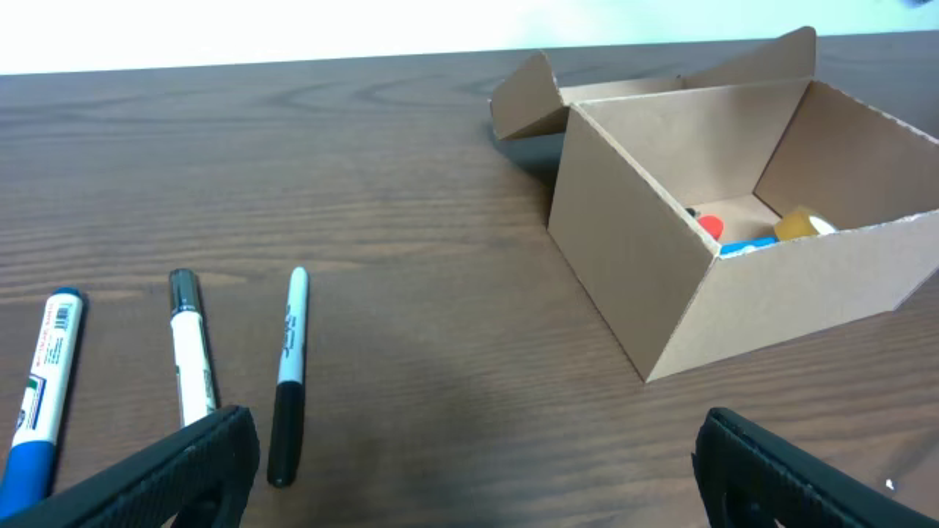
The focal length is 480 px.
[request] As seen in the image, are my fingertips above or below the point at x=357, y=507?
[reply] Above
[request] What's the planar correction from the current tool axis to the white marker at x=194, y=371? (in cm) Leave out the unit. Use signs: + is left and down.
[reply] [+14.0, +8.1]
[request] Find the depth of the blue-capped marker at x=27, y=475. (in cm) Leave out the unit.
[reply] 20.2
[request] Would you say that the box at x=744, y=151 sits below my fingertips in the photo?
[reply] No
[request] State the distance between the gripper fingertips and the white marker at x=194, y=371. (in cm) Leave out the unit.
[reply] 20.1
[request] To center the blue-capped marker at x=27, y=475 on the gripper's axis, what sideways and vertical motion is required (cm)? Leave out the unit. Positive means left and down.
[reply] [+19.0, +9.8]
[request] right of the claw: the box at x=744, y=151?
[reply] Yes
